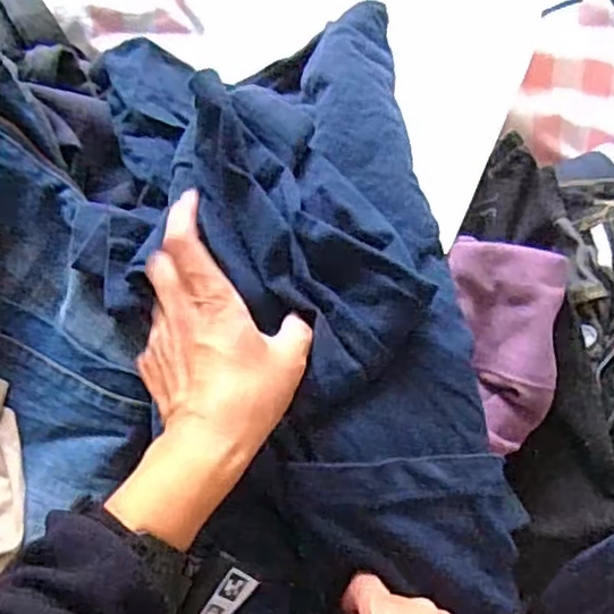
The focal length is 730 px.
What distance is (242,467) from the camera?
0.35m

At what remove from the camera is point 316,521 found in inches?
16.31

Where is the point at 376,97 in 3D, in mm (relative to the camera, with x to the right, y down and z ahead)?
(44, -134, 485)

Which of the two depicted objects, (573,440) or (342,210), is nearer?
(342,210)

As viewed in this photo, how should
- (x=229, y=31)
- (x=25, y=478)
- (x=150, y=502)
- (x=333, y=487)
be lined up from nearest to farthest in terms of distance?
(x=150, y=502)
(x=333, y=487)
(x=25, y=478)
(x=229, y=31)

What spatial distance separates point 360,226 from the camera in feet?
1.39

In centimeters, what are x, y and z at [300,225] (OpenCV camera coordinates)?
(-0.4, -4.4, 40.9)

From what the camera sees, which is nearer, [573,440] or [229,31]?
[573,440]

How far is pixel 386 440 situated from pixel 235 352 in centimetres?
10.6

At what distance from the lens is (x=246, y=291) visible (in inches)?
16.67

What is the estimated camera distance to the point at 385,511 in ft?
1.35

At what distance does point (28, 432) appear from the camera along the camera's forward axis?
1.569ft

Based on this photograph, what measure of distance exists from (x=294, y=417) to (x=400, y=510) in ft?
0.27

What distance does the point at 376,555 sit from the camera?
416 millimetres

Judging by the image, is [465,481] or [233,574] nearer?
[233,574]

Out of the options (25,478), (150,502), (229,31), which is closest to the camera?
(150,502)

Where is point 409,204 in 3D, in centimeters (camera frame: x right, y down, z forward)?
(6.1, -6.0, 44.3)

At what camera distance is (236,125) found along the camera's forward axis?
0.42m

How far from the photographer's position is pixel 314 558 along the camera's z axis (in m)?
0.42

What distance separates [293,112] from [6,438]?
28.0 centimetres

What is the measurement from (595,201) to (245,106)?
247 millimetres

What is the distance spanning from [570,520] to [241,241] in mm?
288

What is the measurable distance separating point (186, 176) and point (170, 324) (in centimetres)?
12.1
